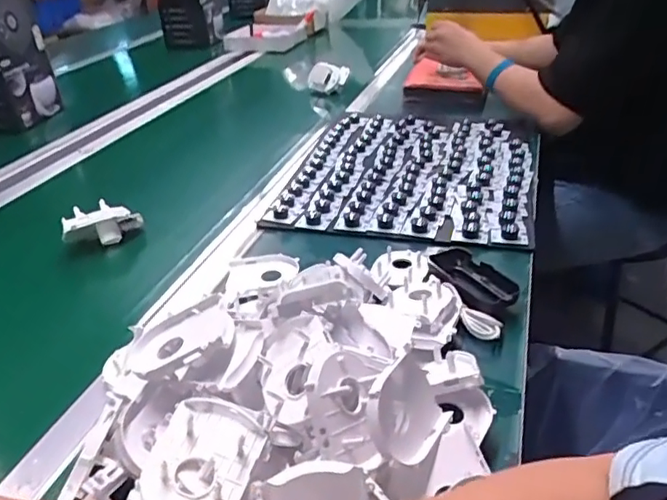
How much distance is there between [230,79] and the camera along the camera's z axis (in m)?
1.580

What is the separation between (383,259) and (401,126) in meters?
0.414

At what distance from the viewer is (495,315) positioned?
578 millimetres

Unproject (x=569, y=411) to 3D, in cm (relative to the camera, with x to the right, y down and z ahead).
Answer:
(30.4, 20.9, 75.0)

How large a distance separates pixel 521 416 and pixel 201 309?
28.3 centimetres

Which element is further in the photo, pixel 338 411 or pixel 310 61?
pixel 310 61

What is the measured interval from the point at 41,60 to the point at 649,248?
4.086 ft

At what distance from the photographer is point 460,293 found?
0.602m

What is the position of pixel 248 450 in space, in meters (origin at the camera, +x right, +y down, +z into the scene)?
(-0.057, 0.133, 0.386)

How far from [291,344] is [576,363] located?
1.530 ft

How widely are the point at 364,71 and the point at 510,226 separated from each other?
3.957 feet

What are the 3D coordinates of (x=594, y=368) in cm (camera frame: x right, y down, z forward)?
(33.6, 15.2, 74.7)

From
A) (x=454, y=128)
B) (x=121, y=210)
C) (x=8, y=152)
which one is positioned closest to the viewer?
(x=121, y=210)

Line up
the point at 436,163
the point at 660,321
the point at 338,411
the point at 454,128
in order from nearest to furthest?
1. the point at 338,411
2. the point at 436,163
3. the point at 454,128
4. the point at 660,321

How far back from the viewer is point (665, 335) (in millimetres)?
1317

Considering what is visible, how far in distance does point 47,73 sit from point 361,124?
2.125ft

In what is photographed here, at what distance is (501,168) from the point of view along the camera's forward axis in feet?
2.864

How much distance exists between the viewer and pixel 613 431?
28.99 inches

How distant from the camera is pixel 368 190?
0.818 meters

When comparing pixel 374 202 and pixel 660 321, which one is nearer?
pixel 374 202

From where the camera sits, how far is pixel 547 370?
0.758 m

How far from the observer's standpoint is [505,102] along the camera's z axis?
3.395 ft

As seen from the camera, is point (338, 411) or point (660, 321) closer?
point (338, 411)
